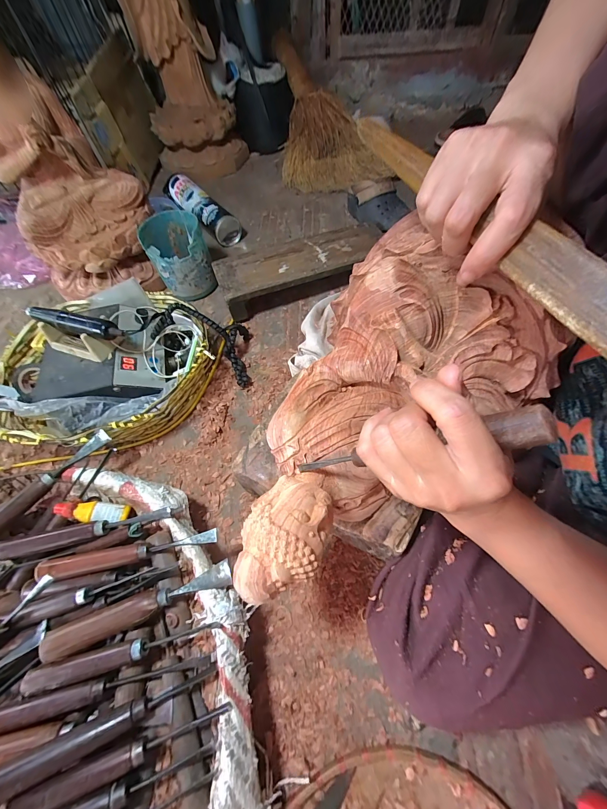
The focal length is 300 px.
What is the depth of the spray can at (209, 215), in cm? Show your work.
Edge pixels: (168, 178), (239, 241)
Actual size ≈ 22.6 cm
Apparent size = √((239 - 168)² + (241 - 178)²) = 95 px
Depth = focal length · actual size / apparent size = 300 · 22.6 / 95 = 71.4 cm
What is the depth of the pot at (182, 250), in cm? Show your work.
Edge pixels: (158, 212), (201, 299)
Actual size ≈ 18.9 cm
Apparent size = √((201 - 158)² + (299 - 212)²) = 97 px
Depth = focal length · actual size / apparent size = 300 · 18.9 / 97 = 58.5 cm
